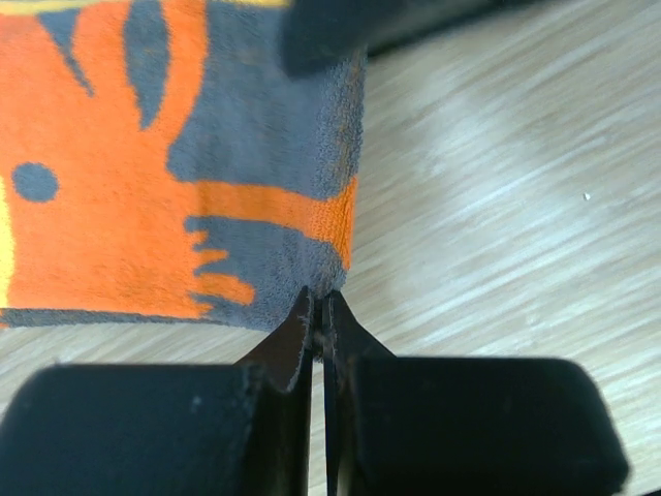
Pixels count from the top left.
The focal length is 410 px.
Query: Give the depth of the surface at (562,93) relative to the camera. Report lengths in mm. Number only.
Result: 156
Query: Quick one: depth of the surface at (211,172) (mm)? Number only.
Result: 164
Query: How far is the surface at (589,247) from where the picture was taken (mm)? Number only.
Result: 169
